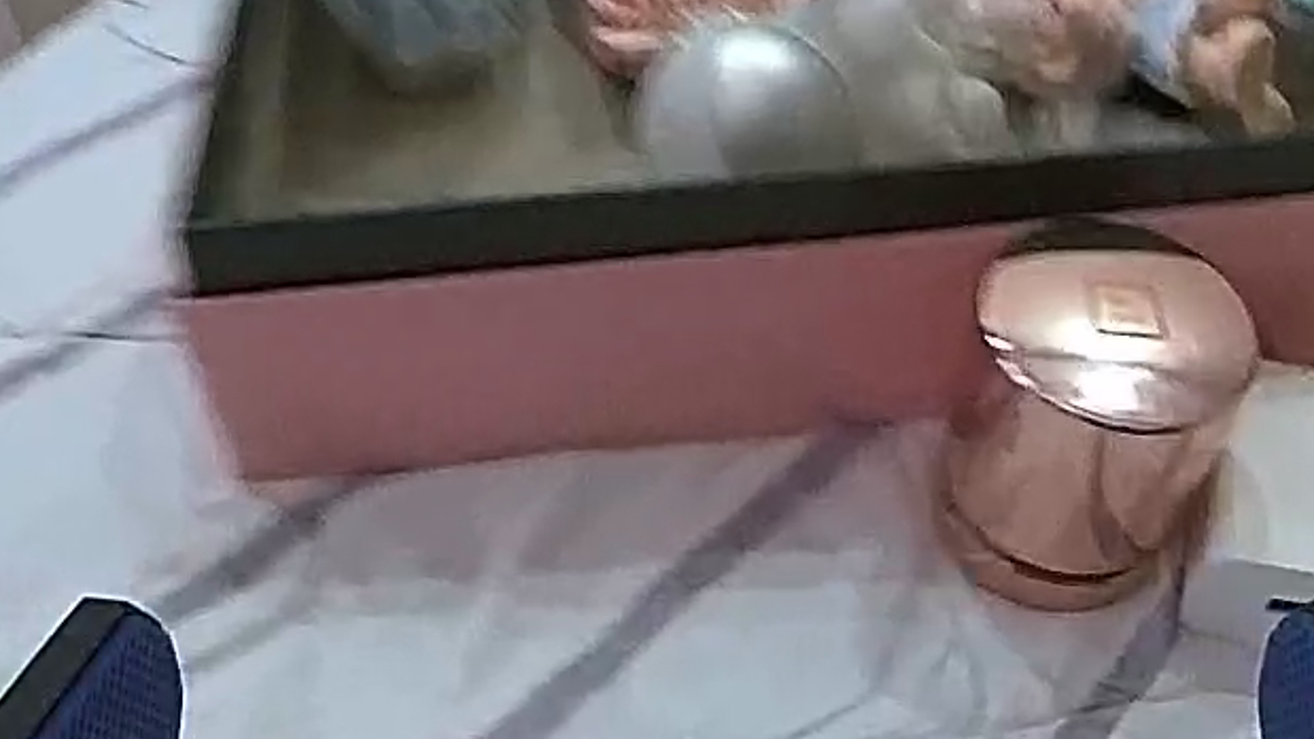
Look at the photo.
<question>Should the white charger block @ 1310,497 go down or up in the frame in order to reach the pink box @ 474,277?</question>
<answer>Up.</answer>
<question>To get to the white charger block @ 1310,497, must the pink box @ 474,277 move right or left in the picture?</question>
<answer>Right.</answer>
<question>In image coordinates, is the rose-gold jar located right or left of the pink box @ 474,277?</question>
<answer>Right.</answer>
